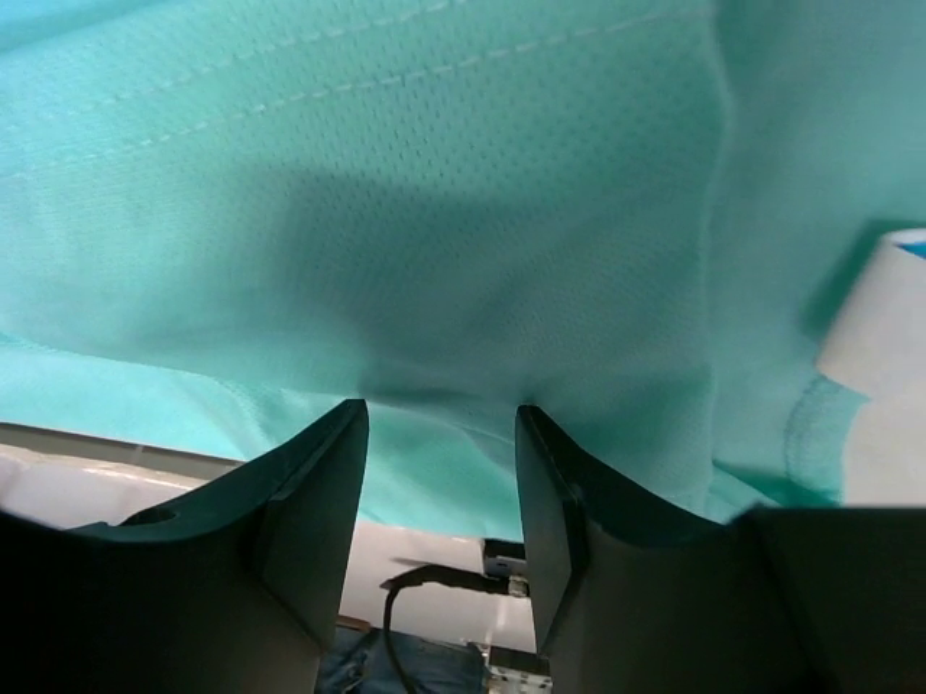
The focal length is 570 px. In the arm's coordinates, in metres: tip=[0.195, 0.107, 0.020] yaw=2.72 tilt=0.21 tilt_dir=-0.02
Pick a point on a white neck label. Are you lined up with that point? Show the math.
White neck label: pixel (883, 310)
Where the gripper would land: (440, 414)
Gap right in the picture ~ 0.074 m
Gap up in the picture ~ 0.063 m
Picture right, in the arm's axes = (cos(yaw), sin(yaw)) = (cos(2.72), sin(2.72)) = (-0.912, 0.409)
Picture up, in the arm's axes = (-sin(yaw), cos(yaw)) = (-0.409, -0.912)
Move = gap right * picture right + gap up * picture up = 0.074 * (-0.912, 0.409) + 0.063 * (-0.409, -0.912) = (-0.093, -0.027) m
Goal = tip + move = (0.195, 0.107) + (-0.093, -0.027) = (0.102, 0.080) m
Length of the move = sqrt((-0.093)**2 + (-0.027)**2) = 0.097 m
Lined up (within 0.02 m)? 0.097 >= 0.02, so no
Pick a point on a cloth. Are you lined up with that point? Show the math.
Cloth: pixel (436, 190)
Where the gripper would land: (440, 414)
Gap right in the picture ~ 0.001 m
Gap up in the picture ~ 0.072 m
Picture right, in the arm's axes = (cos(yaw), sin(yaw)) = (cos(2.72), sin(2.72)) = (-0.912, 0.409)
Picture up, in the arm's axes = (-sin(yaw), cos(yaw)) = (-0.409, -0.912)
Move = gap right * picture right + gap up * picture up = 0.001 * (-0.912, 0.409) + 0.072 * (-0.409, -0.912) = (-0.030, -0.065) m
Goal = tip + move = (0.195, 0.107) + (-0.030, -0.065) = (0.165, 0.042) m
Length of the move = sqrt((-0.030)**2 + (-0.065)**2) = 0.072 m
Lined up (within 0.02 m)? 0.072 >= 0.02, so no
